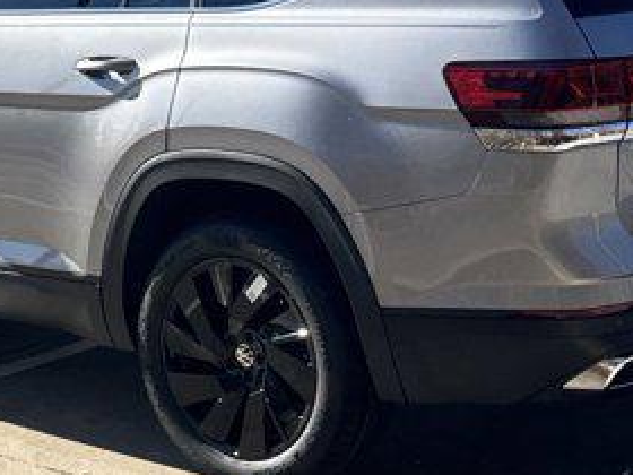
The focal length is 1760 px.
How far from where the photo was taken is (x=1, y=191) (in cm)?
531

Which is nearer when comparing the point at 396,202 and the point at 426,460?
the point at 396,202

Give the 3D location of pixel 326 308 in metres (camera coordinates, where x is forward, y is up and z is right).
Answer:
(4.64, -0.19, 0.03)

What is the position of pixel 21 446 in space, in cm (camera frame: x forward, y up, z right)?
(546, -65, -92)

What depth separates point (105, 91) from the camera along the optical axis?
4.99m

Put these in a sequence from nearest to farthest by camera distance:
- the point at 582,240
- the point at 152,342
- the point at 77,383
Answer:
the point at 582,240
the point at 152,342
the point at 77,383

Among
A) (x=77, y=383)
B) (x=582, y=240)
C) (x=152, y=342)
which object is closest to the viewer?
(x=582, y=240)

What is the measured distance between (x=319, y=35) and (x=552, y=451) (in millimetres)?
1626

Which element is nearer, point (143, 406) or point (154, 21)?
point (154, 21)

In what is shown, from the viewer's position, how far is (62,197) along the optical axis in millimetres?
5139

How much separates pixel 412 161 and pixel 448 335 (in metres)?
0.45

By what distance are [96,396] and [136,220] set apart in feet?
3.89

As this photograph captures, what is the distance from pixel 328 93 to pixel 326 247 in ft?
1.35

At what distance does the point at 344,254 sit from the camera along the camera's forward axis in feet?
14.9

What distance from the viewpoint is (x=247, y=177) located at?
465 centimetres

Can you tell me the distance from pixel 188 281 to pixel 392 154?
0.82 m

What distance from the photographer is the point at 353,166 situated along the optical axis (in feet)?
14.6

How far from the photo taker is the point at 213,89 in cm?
472

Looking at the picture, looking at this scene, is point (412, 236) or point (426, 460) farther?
point (426, 460)

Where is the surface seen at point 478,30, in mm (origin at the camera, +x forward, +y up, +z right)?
(4315, 507, 396)

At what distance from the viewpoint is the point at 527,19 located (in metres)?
4.27

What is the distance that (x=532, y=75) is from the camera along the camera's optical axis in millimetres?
4222

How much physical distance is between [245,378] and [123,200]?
610 millimetres
